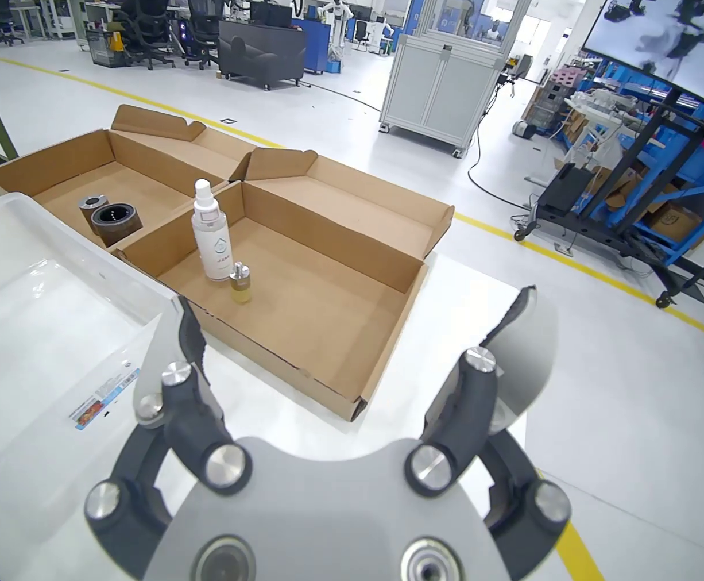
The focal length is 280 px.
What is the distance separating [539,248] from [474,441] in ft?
6.59

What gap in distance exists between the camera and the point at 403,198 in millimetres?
563

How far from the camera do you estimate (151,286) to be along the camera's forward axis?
242mm

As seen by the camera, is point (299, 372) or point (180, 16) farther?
point (180, 16)

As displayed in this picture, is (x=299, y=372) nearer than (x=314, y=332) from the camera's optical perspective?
Yes

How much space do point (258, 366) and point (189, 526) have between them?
0.911 ft

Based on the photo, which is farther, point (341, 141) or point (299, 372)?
point (341, 141)

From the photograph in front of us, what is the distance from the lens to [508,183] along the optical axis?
2.27 metres

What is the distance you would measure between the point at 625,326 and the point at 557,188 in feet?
2.76

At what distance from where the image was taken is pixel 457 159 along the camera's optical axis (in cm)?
244.6

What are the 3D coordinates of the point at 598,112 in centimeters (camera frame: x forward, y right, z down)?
(157.5, 154.3, -110.1)

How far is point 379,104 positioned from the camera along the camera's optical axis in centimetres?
323.4

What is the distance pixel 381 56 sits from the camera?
5.47m

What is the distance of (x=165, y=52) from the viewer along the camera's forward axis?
10.697 feet

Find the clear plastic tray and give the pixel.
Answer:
(47,306)

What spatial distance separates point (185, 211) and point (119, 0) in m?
4.93

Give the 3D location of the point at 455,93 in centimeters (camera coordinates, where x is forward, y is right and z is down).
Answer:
(214.2, 84.9, -161.6)

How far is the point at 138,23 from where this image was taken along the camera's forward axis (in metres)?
2.81
